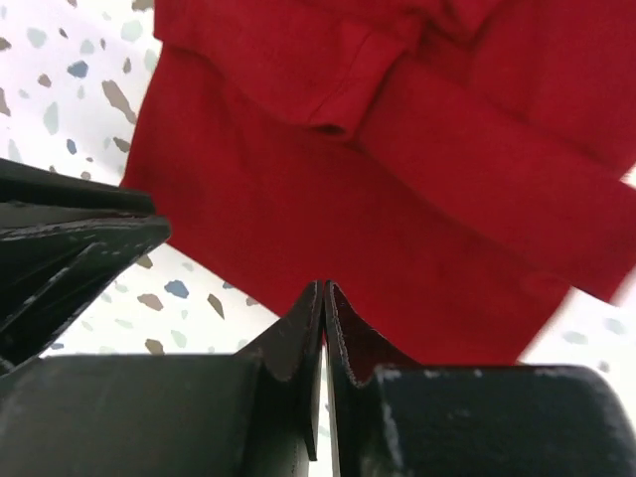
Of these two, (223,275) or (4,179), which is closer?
(4,179)

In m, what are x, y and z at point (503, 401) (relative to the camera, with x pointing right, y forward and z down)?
(0.014, 0.032, 0.013)

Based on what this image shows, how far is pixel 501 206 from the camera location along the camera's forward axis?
164 millimetres

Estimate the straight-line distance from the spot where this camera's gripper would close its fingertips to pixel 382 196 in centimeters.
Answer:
6.9

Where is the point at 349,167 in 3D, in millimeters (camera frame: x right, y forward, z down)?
(12, 196, -39)

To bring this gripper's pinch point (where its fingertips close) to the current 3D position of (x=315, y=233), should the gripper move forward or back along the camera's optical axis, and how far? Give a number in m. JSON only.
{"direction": "forward", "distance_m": 0.063}

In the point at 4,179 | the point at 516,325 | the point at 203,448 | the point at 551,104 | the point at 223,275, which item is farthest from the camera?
the point at 223,275

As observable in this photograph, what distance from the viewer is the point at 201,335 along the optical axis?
0.269 metres

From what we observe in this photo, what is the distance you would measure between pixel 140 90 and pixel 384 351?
8.75 inches

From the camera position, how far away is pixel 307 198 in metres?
0.208

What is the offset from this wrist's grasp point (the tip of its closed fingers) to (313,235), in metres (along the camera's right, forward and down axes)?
(-0.005, 0.063, -0.023)

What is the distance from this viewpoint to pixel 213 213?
0.227 meters

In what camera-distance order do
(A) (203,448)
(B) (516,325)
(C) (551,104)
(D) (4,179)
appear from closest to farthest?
(A) (203,448) < (D) (4,179) < (C) (551,104) < (B) (516,325)

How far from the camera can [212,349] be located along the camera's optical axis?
269 mm

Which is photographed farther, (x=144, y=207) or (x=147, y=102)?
(x=147, y=102)

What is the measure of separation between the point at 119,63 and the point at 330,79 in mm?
144

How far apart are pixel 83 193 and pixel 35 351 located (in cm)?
6.3

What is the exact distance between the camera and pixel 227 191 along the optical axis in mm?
220

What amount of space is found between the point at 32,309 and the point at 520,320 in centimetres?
21.1

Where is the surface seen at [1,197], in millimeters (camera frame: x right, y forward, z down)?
(-112, 134, -16)

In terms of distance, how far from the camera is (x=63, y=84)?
0.244m

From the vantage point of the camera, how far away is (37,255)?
0.438 ft

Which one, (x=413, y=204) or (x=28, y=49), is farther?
(x=28, y=49)

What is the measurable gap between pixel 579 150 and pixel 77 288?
21.8cm

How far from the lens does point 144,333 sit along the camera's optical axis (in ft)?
0.930

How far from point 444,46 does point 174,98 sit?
0.139 m

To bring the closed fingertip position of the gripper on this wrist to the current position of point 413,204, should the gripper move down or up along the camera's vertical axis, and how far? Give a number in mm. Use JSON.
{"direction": "up", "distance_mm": 38}
